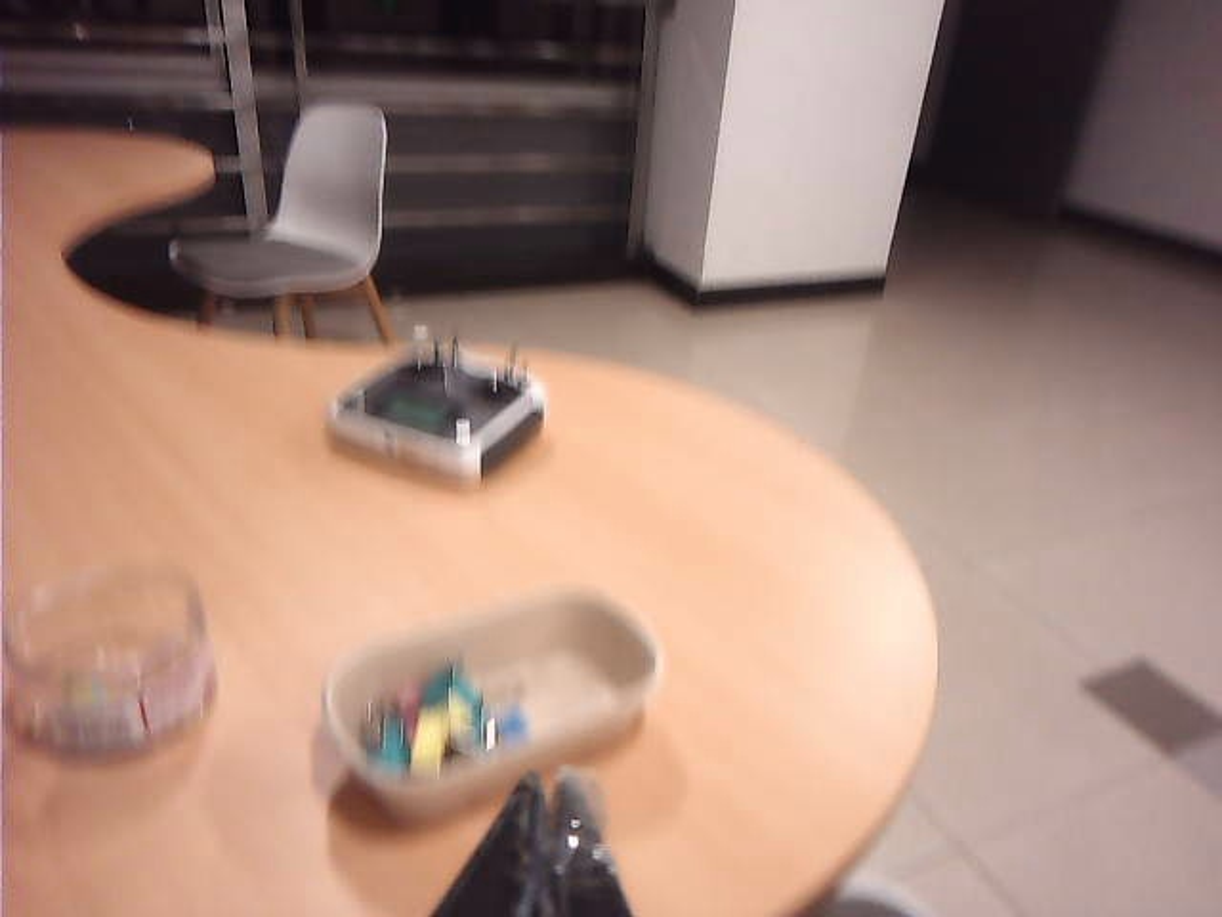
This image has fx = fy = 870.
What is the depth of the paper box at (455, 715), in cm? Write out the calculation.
Actual size ≈ 20.5 cm
Edge pixels: (317, 759), (660, 651)
Apparent size = √((660 − 317)² + (759 − 651)²) = 360 px
Depth = focal length × actual size / apparent size = 870 × 20.5 / 360 = 49.5 cm
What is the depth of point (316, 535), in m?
0.688
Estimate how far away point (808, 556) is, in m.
0.712
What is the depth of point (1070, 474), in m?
2.651
